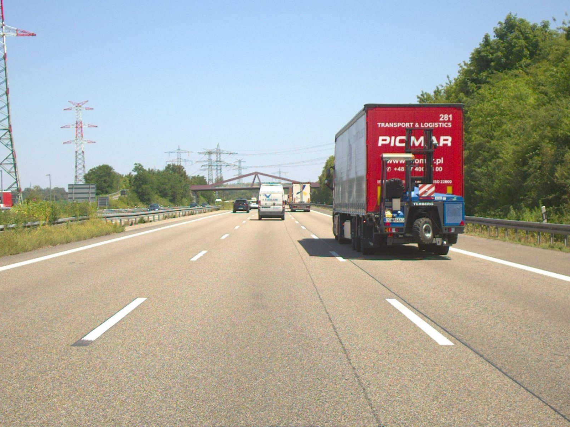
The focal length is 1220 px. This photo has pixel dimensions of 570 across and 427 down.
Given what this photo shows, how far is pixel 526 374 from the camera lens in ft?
35.0

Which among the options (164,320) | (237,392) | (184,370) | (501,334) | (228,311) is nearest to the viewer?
(237,392)

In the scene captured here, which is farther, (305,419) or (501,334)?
(501,334)

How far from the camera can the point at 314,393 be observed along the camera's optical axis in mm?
9499

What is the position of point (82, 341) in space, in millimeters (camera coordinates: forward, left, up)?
(12969, 2159, -1349)

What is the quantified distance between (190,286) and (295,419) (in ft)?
41.5

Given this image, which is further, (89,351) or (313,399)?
(89,351)

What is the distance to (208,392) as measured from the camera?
968cm

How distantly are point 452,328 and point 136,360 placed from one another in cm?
446

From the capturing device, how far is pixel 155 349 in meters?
12.3

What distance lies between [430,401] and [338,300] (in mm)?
9190

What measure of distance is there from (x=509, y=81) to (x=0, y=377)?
69409 mm

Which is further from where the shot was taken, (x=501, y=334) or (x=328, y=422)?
(x=501, y=334)

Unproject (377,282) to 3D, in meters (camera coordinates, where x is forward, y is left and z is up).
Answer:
(22.31, -1.69, -1.26)

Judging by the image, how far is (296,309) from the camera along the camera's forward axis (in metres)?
16.9

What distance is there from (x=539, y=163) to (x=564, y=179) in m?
7.51

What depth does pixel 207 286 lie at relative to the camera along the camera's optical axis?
2102 cm

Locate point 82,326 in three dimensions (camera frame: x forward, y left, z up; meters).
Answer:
(14.53, 2.41, -1.33)

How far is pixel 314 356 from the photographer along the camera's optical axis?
466 inches

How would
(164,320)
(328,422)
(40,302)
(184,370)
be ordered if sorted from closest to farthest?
1. (328,422)
2. (184,370)
3. (164,320)
4. (40,302)

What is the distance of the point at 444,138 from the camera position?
1210 inches

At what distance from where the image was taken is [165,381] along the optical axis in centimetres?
1021

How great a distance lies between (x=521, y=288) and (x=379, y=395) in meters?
12.0
